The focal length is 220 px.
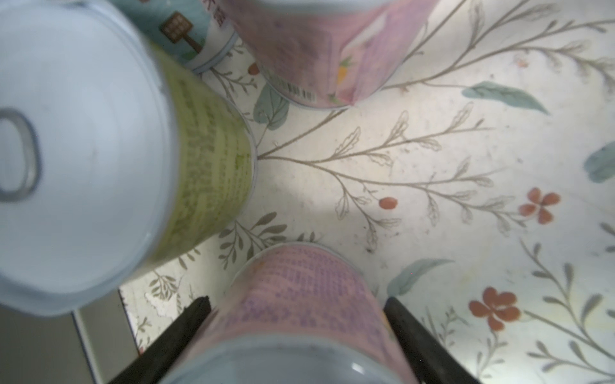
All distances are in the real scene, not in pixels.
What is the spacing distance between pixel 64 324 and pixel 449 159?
190 millimetres

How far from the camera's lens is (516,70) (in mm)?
91

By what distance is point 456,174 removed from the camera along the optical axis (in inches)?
3.79

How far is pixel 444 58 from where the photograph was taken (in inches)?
3.73

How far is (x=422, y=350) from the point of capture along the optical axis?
2.60 inches

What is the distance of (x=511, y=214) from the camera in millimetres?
94

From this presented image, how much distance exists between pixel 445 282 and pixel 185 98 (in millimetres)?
124

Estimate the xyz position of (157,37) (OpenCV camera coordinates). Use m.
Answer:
(-0.053, -0.054, 0.083)

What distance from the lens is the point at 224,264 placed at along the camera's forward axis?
0.368 ft

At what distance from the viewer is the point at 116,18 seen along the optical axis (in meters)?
0.048

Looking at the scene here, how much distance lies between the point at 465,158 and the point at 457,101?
0.024 m

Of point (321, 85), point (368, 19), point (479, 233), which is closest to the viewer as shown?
point (368, 19)

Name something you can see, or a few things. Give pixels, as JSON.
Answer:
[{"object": "pink can", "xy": [299, 272]}]

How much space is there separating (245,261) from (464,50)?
0.137 meters

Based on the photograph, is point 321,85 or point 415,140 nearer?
point 321,85

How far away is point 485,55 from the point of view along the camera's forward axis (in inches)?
3.65

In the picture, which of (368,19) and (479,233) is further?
(479,233)

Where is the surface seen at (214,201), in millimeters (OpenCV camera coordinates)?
(-27, 4, 71)
